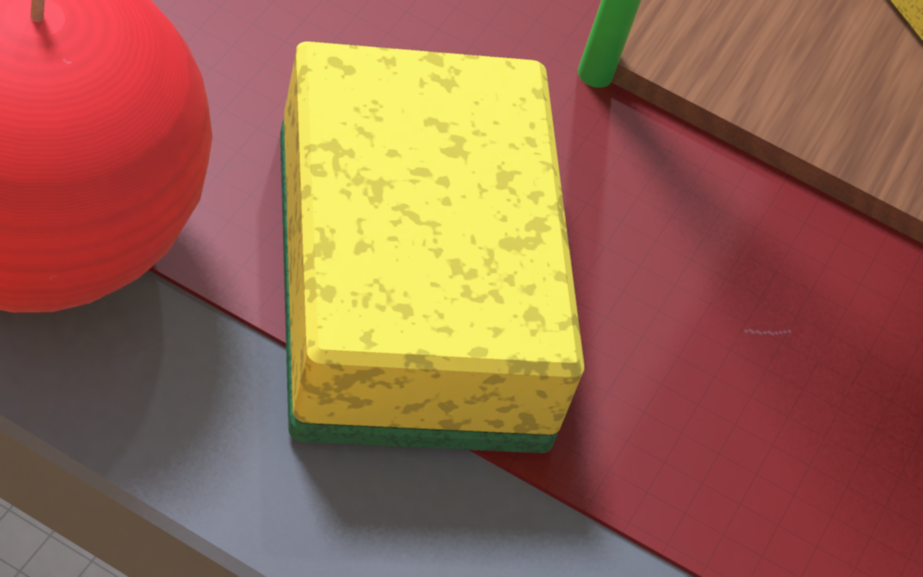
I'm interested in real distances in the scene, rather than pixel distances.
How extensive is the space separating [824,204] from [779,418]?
0.214ft

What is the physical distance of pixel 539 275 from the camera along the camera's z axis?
44.1 cm

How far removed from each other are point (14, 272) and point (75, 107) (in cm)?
3.4

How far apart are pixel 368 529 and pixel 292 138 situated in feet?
0.288

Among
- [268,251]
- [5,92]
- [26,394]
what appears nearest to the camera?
[5,92]

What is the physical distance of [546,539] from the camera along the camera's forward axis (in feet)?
1.445

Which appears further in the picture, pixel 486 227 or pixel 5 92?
pixel 486 227

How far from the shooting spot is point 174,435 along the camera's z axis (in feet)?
1.439

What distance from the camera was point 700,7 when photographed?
53.4 cm

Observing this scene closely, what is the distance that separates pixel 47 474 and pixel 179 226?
57 mm

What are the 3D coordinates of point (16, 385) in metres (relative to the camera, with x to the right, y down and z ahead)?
(-0.090, 0.020, 0.438)

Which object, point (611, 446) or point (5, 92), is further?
point (611, 446)

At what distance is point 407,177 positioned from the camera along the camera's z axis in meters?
0.450

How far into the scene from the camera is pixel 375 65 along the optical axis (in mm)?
467

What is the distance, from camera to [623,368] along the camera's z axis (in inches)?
18.47

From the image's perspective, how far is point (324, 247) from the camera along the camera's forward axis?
0.434 m

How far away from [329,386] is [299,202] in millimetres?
43

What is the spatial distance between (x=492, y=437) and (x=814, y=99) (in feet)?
0.437

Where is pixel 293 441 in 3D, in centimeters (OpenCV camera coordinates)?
(-3.4, 3.1, 44.3)

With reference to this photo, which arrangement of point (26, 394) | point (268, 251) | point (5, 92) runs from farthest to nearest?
point (268, 251)
point (26, 394)
point (5, 92)

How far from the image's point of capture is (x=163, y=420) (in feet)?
1.444

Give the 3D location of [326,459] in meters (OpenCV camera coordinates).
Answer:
(-0.027, 0.035, 0.442)
